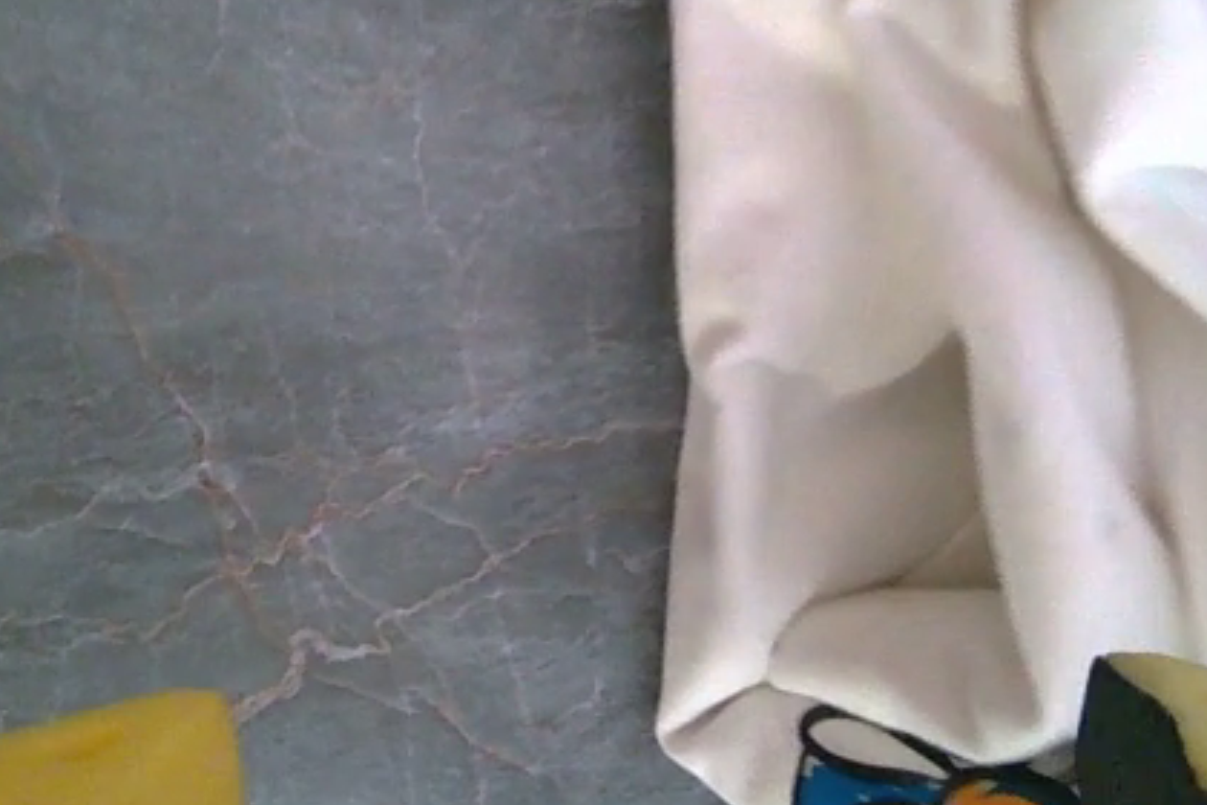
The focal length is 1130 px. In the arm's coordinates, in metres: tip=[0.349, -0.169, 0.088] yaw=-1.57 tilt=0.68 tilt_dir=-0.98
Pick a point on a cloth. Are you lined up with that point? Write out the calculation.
Cloth: pixel (1116, 58)
Going straight down, the gripper lands at: (352, 507)
Offset right in the image: about 0.063 m
Offset up in the image: about 0.057 m
Image right, in the arm's axes = (cos(yaw), sin(yaw)) = (cos(-1.57), sin(-1.57)) = (0.001, -1.000)
Image up, in the arm's axes = (-sin(yaw), cos(yaw)) = (1.000, 0.001)
Move = offset right * image right + offset up * image up = 0.063 * (0.001, -1.000) + 0.057 * (1.000, 0.001) = (0.057, -0.063) m
New position = tip + move = (0.349, -0.169) + (0.057, -0.063) = (0.406, -0.232) m
Length of the move = sqrt(0.057^2 + (-0.063)^2) = 0.085 m
Lined up (within 0.02 m)? 0.085 >= 0.02, so no
